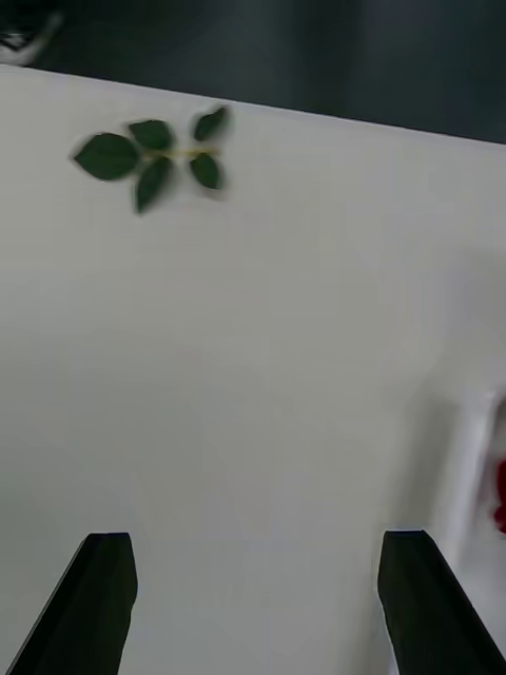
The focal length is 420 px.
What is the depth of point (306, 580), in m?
0.31
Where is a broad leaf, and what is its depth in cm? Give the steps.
Location: (100, 155)
Edges: (91, 174), (126, 139)
Size in the image = √((126 − 91)² + (174 − 139)²) = 49 px
Real size ≈ 4.7 cm
Depth = focal length × real size ÷ size in the image = 420 × 4.7 ÷ 49 = 40.3 cm
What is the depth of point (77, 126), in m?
0.40
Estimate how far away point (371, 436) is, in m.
0.32
